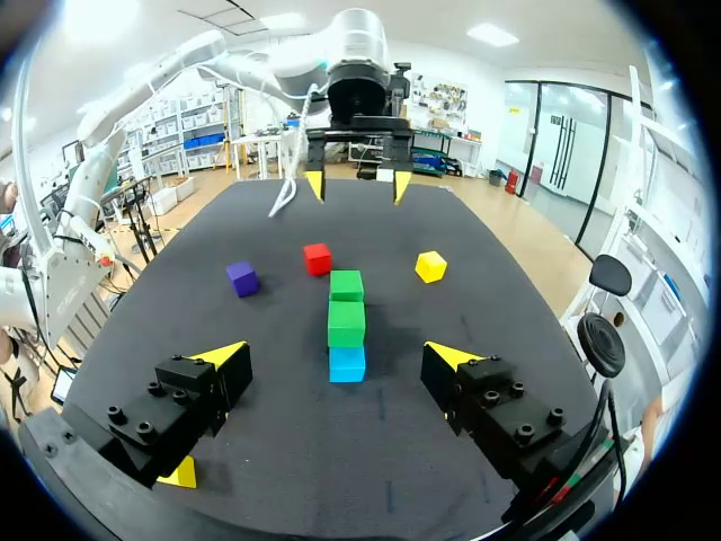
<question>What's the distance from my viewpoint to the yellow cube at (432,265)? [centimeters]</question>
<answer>30.5 cm</answer>
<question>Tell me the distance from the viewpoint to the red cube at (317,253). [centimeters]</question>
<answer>31.6 cm</answer>
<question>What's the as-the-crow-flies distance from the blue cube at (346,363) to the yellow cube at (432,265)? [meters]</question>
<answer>0.184 m</answer>
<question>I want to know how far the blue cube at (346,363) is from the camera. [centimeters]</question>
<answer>18.7 cm</answer>
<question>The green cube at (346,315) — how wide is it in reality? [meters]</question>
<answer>0.029 m</answer>
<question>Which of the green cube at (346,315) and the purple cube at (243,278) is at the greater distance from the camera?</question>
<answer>the purple cube</answer>
